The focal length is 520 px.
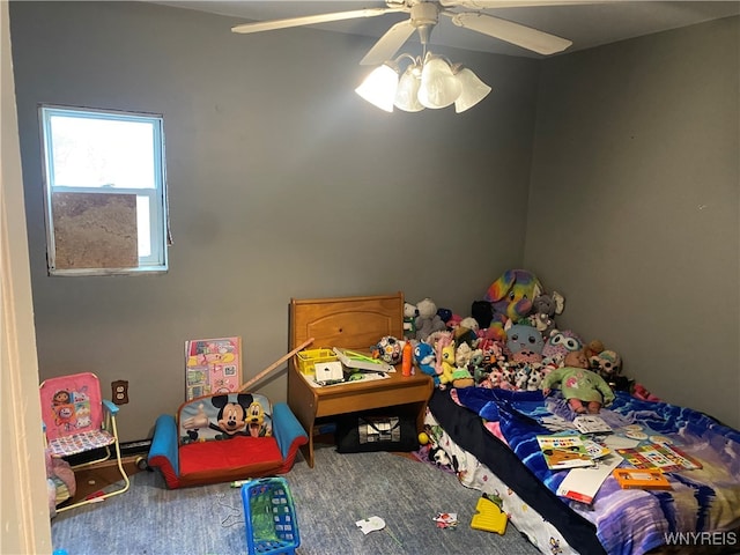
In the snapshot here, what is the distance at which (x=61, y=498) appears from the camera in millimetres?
2453

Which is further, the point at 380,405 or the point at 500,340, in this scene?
the point at 500,340

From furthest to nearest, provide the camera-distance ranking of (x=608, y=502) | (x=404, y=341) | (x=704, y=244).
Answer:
(x=404, y=341) > (x=704, y=244) > (x=608, y=502)

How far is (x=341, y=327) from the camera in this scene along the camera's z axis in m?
3.27

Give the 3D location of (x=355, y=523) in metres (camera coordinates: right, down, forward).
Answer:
(-0.07, 1.16, 2.45)

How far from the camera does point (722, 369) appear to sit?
266 cm

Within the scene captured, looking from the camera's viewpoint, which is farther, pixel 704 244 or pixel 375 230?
pixel 375 230

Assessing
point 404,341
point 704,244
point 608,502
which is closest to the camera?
point 608,502

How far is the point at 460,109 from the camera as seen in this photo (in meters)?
2.04

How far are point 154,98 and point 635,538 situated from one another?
2934 mm

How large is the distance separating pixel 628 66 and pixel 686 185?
805mm

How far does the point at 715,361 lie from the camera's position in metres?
2.69

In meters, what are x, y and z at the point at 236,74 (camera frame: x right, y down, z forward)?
(-0.73, -1.11, 2.83)

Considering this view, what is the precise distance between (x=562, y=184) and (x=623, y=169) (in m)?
0.47

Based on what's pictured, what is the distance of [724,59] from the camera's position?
2572 mm

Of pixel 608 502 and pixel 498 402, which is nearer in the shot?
pixel 608 502

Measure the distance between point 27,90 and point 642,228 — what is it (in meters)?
3.31

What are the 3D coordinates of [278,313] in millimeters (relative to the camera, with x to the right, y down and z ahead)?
(-559, 221, 3162)

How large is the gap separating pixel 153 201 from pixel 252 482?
1617 mm

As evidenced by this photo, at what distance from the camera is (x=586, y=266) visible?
340 cm

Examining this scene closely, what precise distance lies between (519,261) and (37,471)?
143 inches

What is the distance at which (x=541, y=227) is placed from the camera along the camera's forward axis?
3.73 m

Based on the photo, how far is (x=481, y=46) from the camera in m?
3.29
